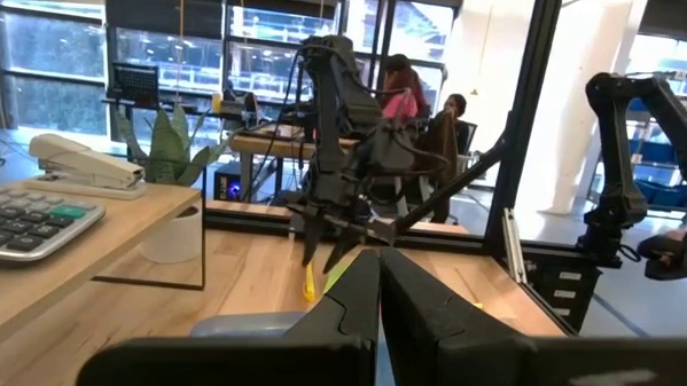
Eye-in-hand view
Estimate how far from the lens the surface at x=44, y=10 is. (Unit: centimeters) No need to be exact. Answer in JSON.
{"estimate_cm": 346}
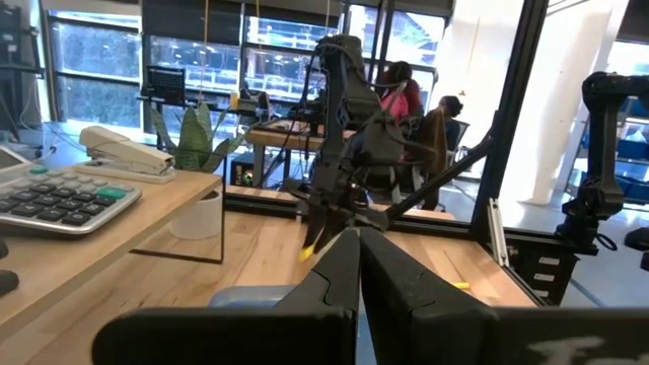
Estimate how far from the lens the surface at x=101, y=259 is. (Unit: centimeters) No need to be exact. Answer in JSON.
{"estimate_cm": 25}
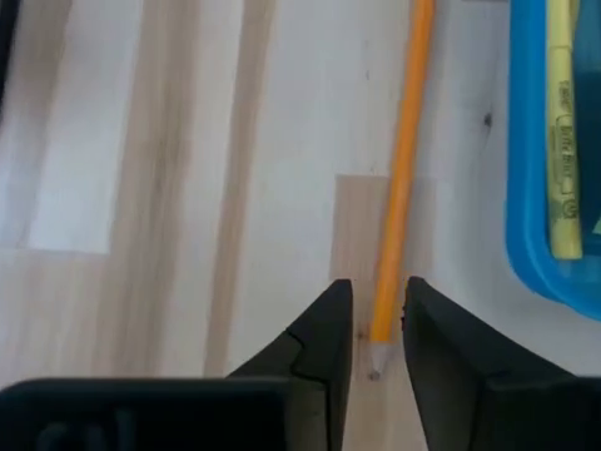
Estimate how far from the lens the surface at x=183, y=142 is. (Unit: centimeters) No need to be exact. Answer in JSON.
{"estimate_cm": 17}
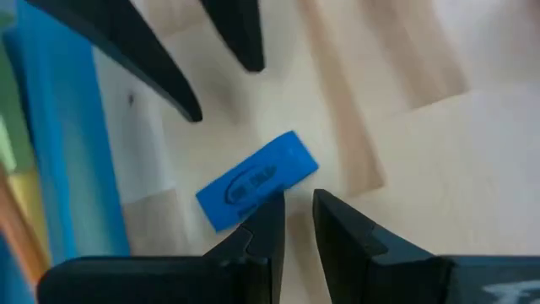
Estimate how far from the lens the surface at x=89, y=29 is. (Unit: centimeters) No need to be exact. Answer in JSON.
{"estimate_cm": 7}
